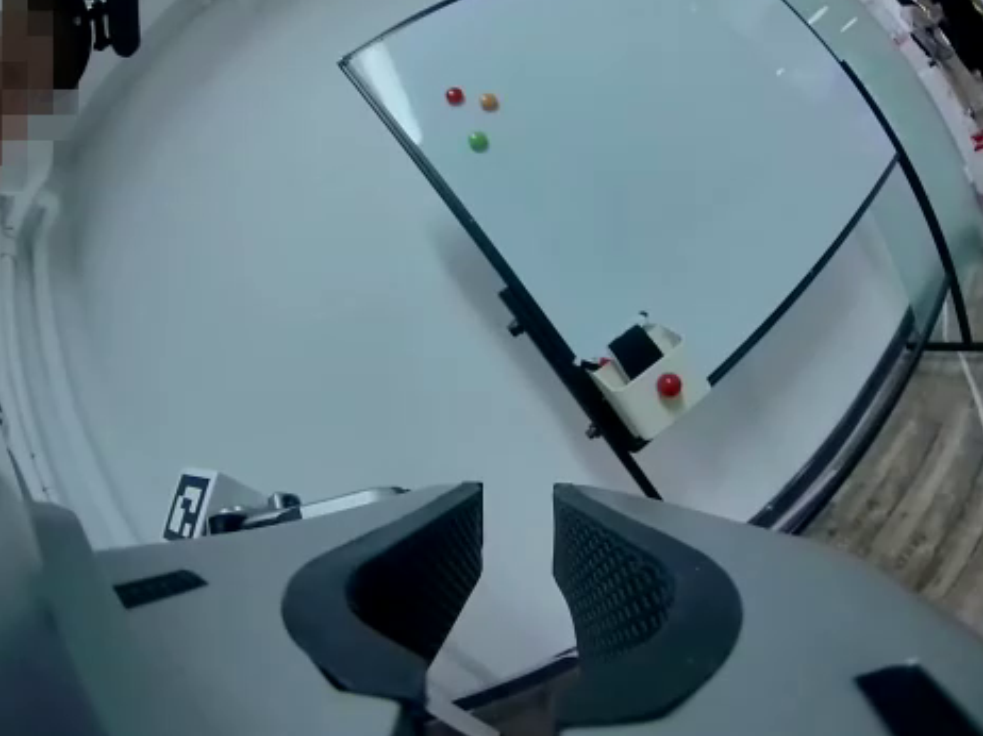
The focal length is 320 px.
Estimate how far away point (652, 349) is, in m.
0.395
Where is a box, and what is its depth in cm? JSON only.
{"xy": [645, 379], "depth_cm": 38.0}
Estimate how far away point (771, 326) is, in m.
0.500
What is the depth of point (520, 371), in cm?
84.5
